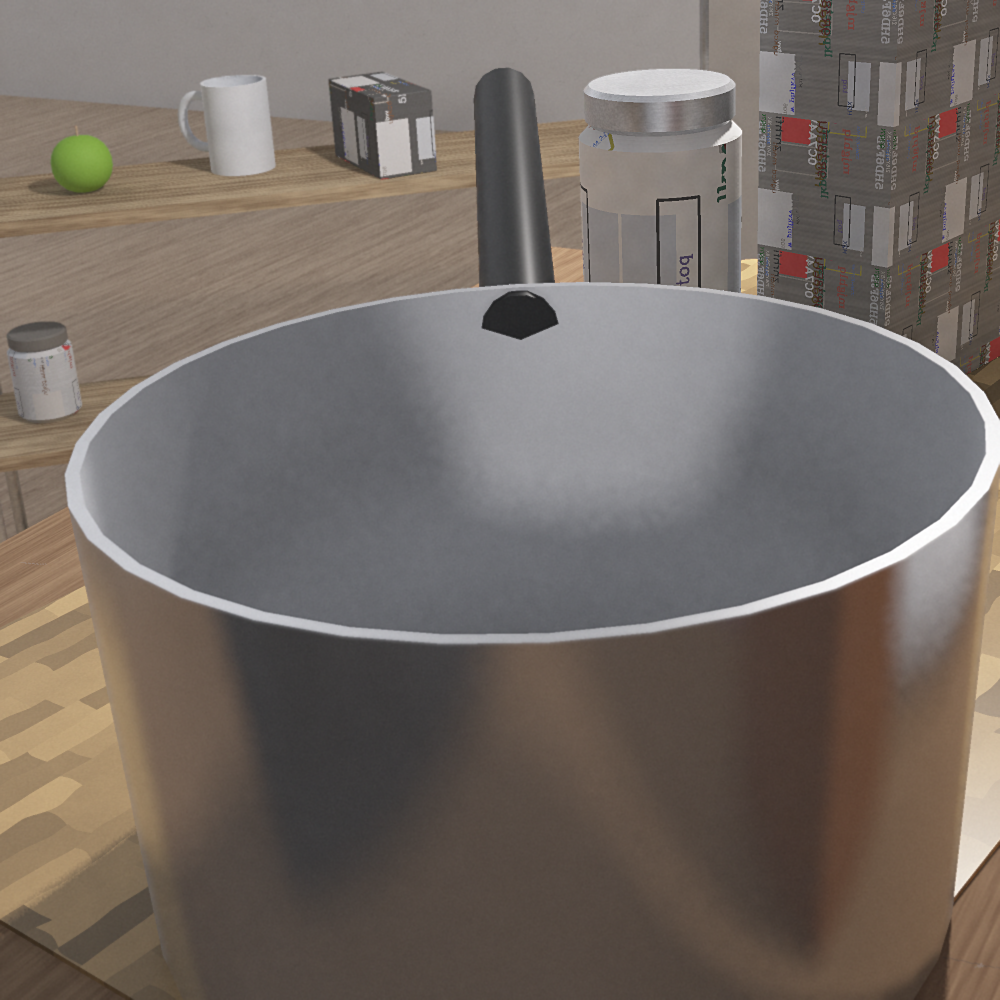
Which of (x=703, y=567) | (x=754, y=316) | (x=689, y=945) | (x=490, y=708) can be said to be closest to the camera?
(x=490, y=708)

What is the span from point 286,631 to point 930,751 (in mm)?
131

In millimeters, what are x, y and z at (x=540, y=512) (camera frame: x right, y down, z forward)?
(12, 4, 474)

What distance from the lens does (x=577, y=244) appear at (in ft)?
10.383

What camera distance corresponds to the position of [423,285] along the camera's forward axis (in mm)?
2974

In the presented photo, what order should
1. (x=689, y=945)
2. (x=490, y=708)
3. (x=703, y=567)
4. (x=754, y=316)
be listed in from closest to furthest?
(x=490, y=708), (x=689, y=945), (x=754, y=316), (x=703, y=567)

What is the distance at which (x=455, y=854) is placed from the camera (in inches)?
11.42

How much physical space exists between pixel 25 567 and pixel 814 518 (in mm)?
285

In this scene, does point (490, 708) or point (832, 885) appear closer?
point (490, 708)

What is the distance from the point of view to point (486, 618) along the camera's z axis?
487 millimetres

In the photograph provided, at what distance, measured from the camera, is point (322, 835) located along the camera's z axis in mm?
298

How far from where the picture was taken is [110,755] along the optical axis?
457 millimetres

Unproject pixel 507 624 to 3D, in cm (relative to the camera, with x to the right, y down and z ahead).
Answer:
(0.2, 3.7, 48.8)

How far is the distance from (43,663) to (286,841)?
0.749 feet

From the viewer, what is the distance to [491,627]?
488 millimetres

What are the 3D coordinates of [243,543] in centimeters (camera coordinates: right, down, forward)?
(-6.8, 1.2, 43.5)

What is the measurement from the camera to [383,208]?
11.483ft

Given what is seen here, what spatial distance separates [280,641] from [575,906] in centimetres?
7.2

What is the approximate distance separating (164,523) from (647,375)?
13.8cm

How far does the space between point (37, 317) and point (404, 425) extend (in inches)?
102.83

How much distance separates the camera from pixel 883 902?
32.5 centimetres

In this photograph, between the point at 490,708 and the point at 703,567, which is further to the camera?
the point at 703,567

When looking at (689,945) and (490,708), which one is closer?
(490,708)
